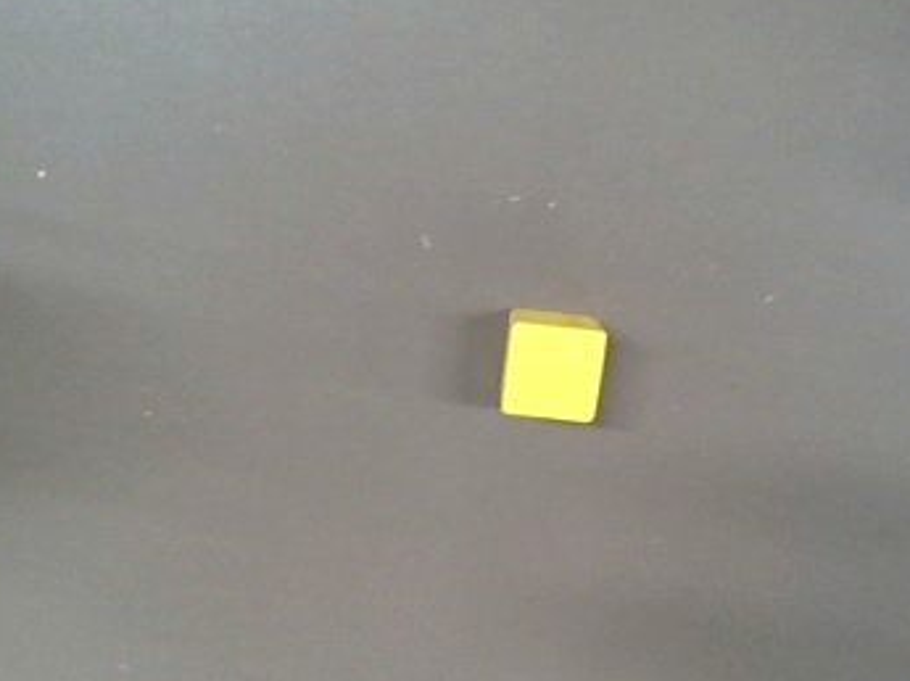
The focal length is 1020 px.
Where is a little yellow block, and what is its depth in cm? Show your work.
Location: (555, 349)
Endpoints: (507, 361), (602, 371)
Span in pixels = √((602 − 507)² + (371 − 361)²) = 96 px
Actual span ≈ 5.0 cm
Depth = focal length × actual span / span in pixels = 1020 × 5.0 / 96 = 53.1 cm
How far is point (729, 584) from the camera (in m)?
0.616
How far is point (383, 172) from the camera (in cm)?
56.2
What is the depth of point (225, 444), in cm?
61.2
